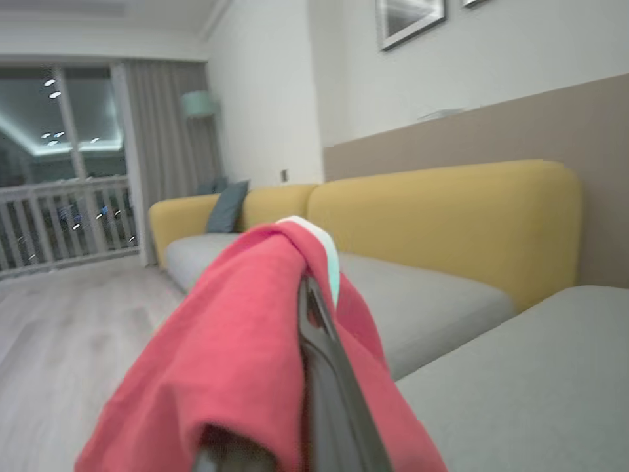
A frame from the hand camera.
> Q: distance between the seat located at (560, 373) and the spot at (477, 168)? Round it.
69 centimeters
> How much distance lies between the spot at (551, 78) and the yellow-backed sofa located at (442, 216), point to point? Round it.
83 centimeters
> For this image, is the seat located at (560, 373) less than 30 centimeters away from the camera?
no
